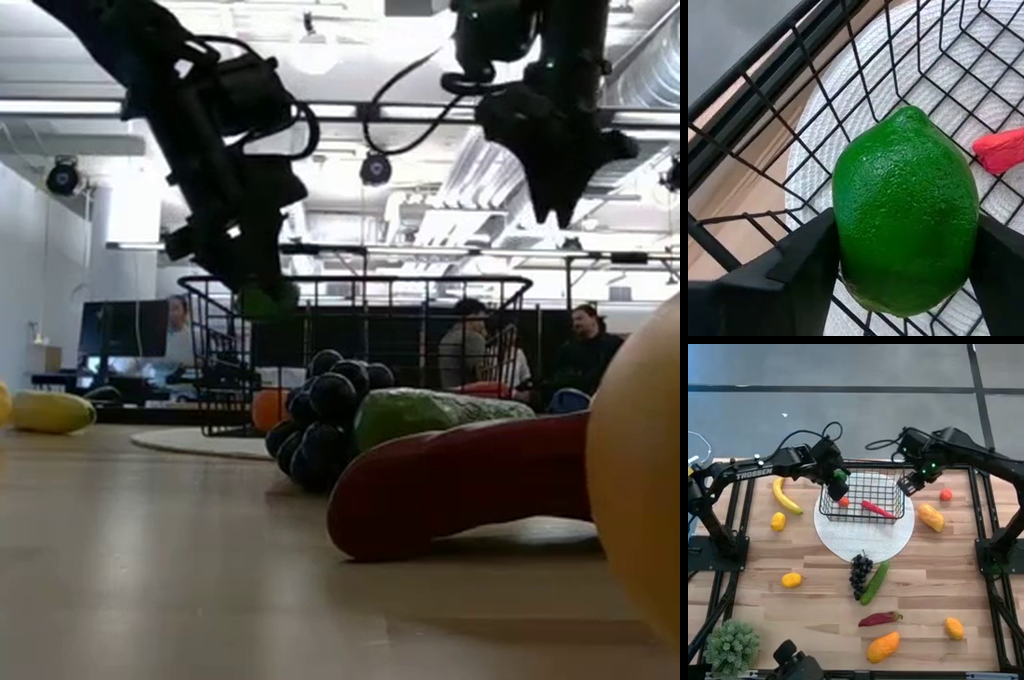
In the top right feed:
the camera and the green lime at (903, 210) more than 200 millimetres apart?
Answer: no
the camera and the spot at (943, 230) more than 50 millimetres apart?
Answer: yes
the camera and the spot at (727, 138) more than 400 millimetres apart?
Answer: no
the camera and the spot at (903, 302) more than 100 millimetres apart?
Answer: no
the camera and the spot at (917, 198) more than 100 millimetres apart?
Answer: no
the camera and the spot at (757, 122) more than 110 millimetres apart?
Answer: yes
